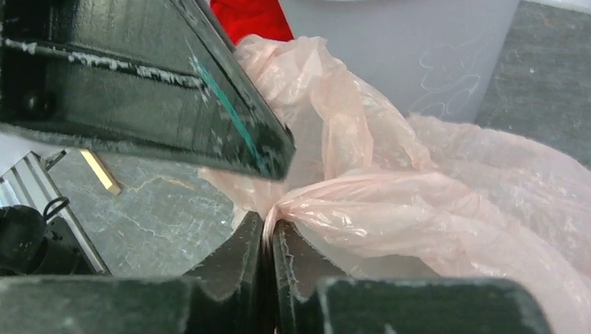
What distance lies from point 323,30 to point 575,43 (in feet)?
1.32

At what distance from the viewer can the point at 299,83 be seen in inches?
5.61

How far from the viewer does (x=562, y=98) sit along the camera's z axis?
18.28 inches

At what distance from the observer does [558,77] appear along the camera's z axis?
0.48 meters

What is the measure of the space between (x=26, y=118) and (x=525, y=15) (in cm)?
63.8

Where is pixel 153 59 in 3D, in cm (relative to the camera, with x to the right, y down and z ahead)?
(-4.1, -3.1, 10.2)

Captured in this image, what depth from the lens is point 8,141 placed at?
659 mm

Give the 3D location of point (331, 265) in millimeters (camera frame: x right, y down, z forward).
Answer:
(8, 23, 87)

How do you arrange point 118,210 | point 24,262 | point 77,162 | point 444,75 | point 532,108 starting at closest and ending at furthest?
point 444,75 < point 24,262 < point 532,108 < point 118,210 < point 77,162

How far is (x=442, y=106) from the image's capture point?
369 millimetres

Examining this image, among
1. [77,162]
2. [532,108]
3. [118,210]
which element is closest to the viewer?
[532,108]

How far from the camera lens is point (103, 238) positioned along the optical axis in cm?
53.3

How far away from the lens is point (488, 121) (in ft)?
1.55

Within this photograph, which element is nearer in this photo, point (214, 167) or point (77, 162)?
point (214, 167)

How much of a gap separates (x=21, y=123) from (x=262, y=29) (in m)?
0.59

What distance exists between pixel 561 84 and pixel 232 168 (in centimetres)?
51.4

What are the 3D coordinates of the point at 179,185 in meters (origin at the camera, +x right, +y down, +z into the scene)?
(-0.177, 0.029, 0.549)

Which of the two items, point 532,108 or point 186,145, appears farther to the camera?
point 532,108

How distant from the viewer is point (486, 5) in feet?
0.92

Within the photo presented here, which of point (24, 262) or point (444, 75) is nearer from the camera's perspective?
point (444, 75)

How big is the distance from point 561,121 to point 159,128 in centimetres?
49.3

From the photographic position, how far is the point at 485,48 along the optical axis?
1.081 ft

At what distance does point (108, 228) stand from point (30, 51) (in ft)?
1.68
